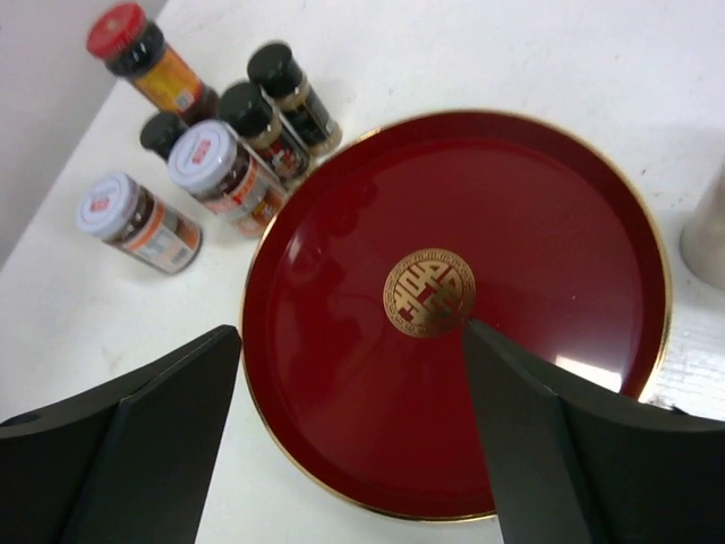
**Question:** The gripper must shift which way to line up with the red-capped jar at (127,40), left or right?
**Answer:** Left for the red-capped jar at (127,40).

**Question:** How far sideways must you move the gripper to be aligned with the white-lidded jar at (119,212)?
**Answer:** Close to 19.7 centimetres left.

**Question:** Estimate the left/right move needed to align the gripper with the black-capped bottle at (273,68).
**Answer:** Roughly 6.4 centimetres left for the black-capped bottle at (273,68).

**Question:** Teleop check — nudging the hand 40 centimetres forward, would it still be short of the black-capped bottle at (273,68)?
**Answer:** no

